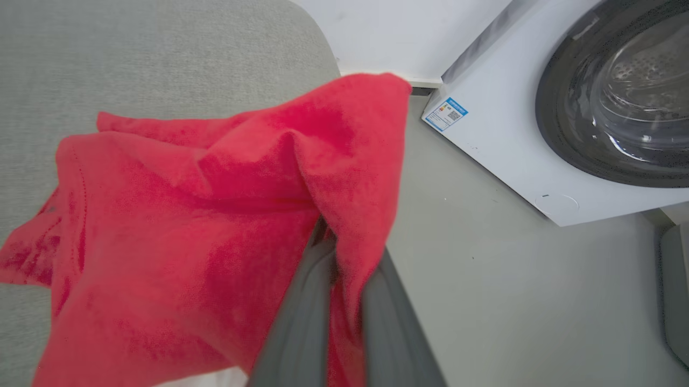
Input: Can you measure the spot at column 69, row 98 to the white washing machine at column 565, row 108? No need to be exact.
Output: ~78cm
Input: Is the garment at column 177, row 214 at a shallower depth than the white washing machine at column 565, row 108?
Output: yes
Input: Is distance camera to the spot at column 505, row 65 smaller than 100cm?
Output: yes
